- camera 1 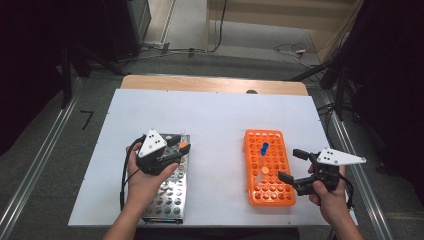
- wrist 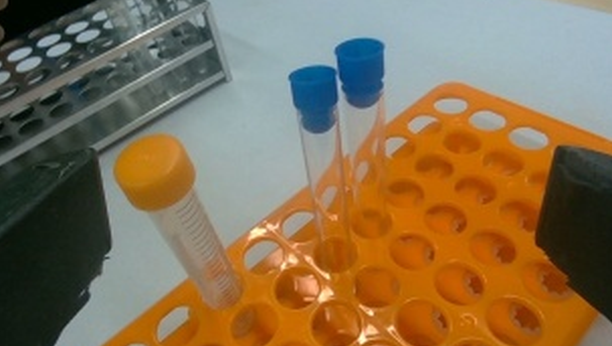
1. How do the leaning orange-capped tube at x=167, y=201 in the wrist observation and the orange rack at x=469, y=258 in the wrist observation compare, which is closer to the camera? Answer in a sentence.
It's the leaning orange-capped tube.
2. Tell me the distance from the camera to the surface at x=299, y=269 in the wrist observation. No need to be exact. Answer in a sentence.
I'd estimate 185 mm.
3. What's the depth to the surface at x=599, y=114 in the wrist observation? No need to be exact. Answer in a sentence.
That's 291 mm.
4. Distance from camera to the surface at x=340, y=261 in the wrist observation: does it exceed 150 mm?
yep
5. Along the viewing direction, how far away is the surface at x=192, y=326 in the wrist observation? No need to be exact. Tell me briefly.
Depth: 180 mm.
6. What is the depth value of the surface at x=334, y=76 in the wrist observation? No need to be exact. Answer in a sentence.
The camera is 145 mm from the surface at x=334, y=76 in the wrist observation.
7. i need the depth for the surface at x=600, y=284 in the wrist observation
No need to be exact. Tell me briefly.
Maybe 77 mm.
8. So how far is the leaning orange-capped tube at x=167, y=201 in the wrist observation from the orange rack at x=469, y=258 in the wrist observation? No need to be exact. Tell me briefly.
120 mm or so.
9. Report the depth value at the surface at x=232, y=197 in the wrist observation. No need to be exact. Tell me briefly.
Around 285 mm.
